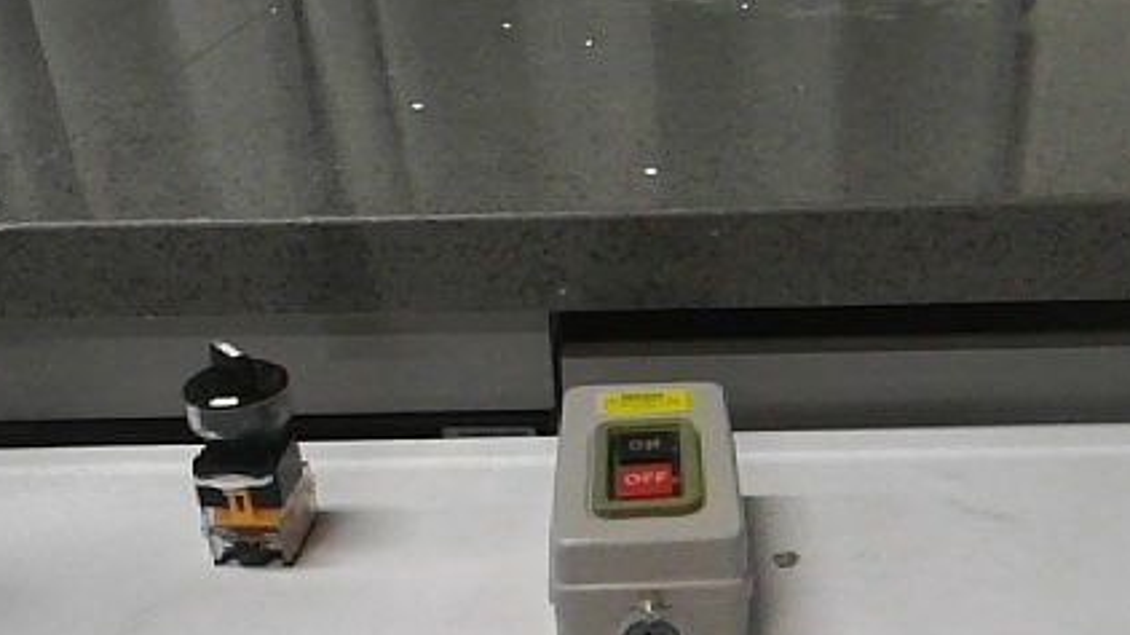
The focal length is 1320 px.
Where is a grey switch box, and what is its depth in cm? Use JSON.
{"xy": [652, 550], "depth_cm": 37.7}
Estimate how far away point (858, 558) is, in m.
0.450
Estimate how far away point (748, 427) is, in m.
0.541
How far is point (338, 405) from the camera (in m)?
0.546
